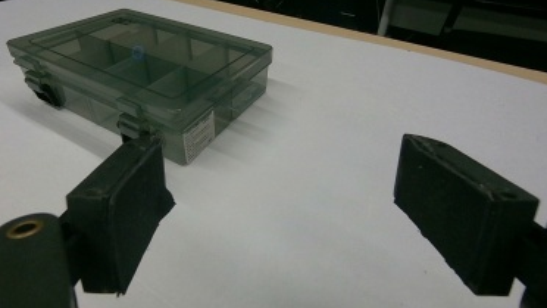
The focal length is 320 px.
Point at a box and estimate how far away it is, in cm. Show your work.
Pixel: (143, 58)
Edges: (9, 49), (244, 109)
Span in the image = √((244 − 9)² + (109 − 49)²) = 243 px
Physical span ≈ 21.1 cm
Depth = focal length × physical span / span in the image = 320 × 21.1 / 243 = 27.8 cm
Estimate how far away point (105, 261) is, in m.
0.064
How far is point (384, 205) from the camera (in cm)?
20.9
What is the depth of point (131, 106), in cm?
21.4
